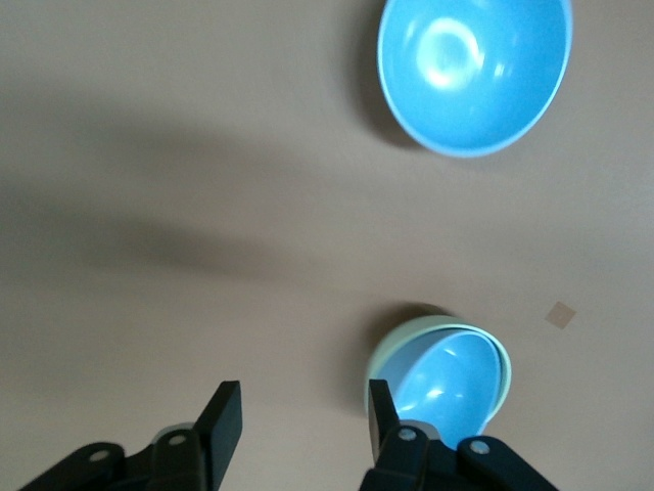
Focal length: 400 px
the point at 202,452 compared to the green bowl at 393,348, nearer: The point at 202,452.
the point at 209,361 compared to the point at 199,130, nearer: The point at 199,130.
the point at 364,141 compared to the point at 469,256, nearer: The point at 364,141.
